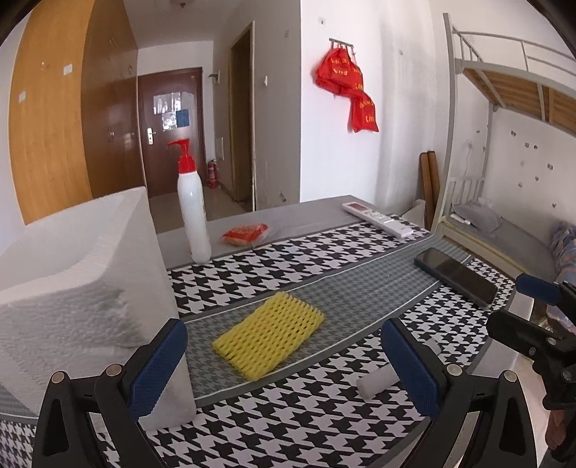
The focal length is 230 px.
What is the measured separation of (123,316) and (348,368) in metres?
0.202

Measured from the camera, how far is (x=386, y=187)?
6.117ft

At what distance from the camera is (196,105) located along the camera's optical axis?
10.031 ft

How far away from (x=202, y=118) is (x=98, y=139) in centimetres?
242.2

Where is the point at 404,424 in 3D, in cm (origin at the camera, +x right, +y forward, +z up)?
(10.5, 13.5, -16.3)

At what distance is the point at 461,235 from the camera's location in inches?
44.73

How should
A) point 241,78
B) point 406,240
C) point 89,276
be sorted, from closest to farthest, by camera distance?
point 89,276, point 406,240, point 241,78

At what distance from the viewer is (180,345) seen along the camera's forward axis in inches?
3.63

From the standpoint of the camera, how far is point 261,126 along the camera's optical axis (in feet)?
5.821

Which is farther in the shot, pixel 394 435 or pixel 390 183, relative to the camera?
pixel 390 183

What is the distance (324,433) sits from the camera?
0.137 m

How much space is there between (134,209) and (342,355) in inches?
9.13

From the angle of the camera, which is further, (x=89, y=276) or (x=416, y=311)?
(x=416, y=311)

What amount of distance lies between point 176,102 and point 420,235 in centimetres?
373.2

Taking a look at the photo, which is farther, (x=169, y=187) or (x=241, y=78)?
(x=169, y=187)

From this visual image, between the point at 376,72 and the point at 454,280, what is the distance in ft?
5.577

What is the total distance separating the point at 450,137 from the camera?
103.3cm

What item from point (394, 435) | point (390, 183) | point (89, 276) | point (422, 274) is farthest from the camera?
point (390, 183)

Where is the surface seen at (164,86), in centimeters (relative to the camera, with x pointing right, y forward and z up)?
(-183.2, 267.9, 228.6)

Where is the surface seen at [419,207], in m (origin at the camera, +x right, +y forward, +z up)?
(1.224, 1.936, 0.265)

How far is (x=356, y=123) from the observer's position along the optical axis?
1386mm

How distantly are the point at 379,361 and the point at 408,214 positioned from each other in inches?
75.55

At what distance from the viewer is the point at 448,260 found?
1.146 ft
